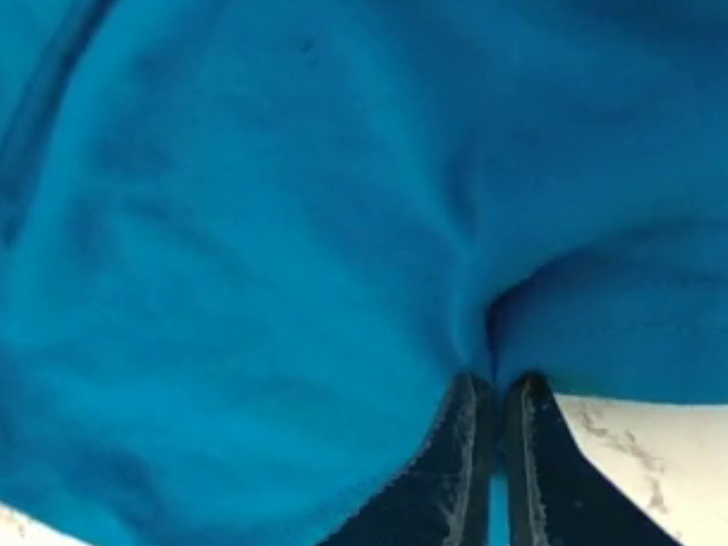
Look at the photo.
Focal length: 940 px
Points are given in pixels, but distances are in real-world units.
If I drew a straight line from the spot at column 530, row 99 to the spot at column 82, row 1, how long would it be?
Answer:
Estimated: 67 millimeters.
If I drew a straight line from the spot at column 401, row 389 to the spot at column 705, row 41, how long would it be?
Answer:
Estimated: 70 millimeters.
If I drew a straight line from the spot at column 657, row 446 to the spot at column 329, row 140, how long would it be?
Answer:
Estimated: 71 millimeters.
Next: the spot at column 401, row 389 or the spot at column 705, row 41, which is closer to the camera?
Answer:
The spot at column 705, row 41, it seems.
If I'm looking through this camera, how far away is the spot at column 468, row 475?
Answer:
Its depth is about 101 millimeters.
